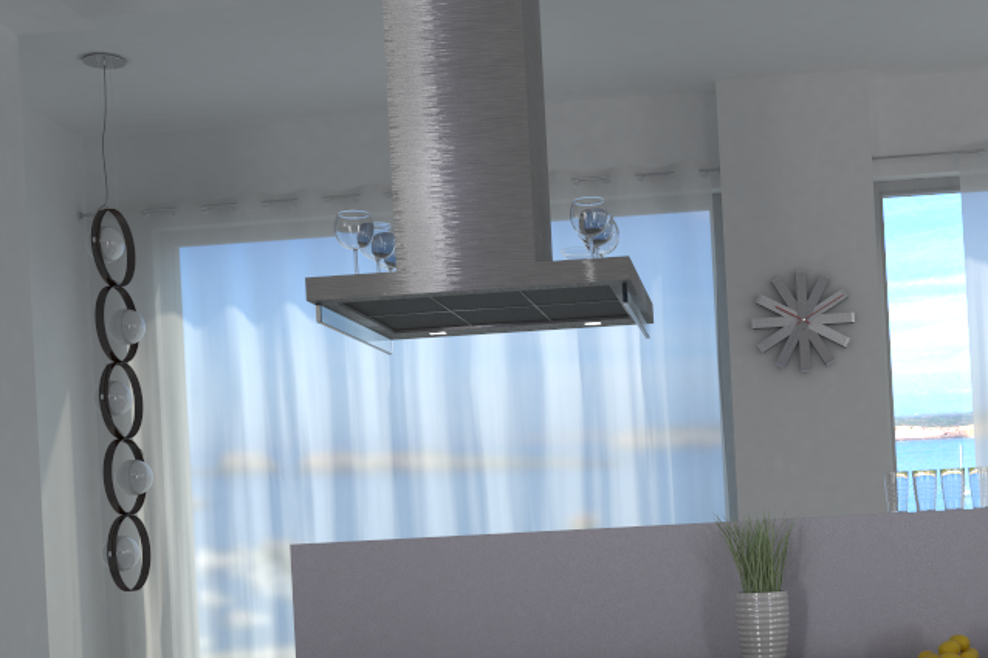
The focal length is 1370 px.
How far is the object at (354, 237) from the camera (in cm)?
428.6
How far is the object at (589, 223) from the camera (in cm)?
427.1
